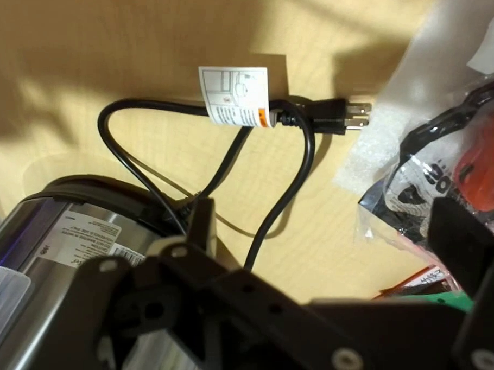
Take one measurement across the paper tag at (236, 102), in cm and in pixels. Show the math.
True size ≈ 4.5 cm
Opposite edges: (236, 125), (237, 67)
Size in pixels = sqrt((237 - 236)^2 + (125 - 67)^2) = 58 px
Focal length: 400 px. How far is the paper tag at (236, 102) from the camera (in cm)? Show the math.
Depth = focal length * true size / size in pixels = 400 * 4.5 / 58 = 31.0 cm
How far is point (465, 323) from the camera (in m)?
0.079
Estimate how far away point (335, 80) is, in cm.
27.6
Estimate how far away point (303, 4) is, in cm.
24.4
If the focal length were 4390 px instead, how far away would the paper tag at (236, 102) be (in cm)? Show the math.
Depth = focal length * true size / size in pixels = 4390 * 4.5 / 58 = 340.6 cm
